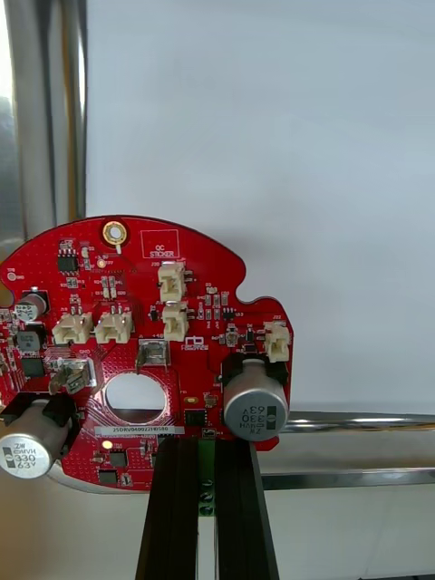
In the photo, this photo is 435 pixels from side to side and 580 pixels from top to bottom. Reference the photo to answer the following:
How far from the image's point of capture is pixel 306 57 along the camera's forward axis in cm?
14.2

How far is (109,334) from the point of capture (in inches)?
3.68

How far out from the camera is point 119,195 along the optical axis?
0.499ft

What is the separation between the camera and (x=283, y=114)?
149mm

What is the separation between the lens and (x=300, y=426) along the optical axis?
198 millimetres

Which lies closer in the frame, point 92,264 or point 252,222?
point 92,264

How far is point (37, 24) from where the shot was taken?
120 mm

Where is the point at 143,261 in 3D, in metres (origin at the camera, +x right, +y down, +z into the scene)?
(-0.017, -0.005, 0.092)

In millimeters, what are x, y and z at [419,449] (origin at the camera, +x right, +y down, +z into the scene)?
(117, 94, 196)

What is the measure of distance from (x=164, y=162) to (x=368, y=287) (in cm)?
11.7

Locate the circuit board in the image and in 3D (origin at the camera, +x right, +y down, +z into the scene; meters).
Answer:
(136, 344), at (-0.020, 0.018, 0.100)

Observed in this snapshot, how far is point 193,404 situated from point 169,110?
0.113 m

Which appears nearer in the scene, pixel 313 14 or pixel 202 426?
pixel 202 426

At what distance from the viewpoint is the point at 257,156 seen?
153mm

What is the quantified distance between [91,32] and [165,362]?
0.405ft

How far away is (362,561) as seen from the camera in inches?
10.27

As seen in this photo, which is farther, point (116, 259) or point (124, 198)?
point (124, 198)

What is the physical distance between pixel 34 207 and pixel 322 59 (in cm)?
13.1
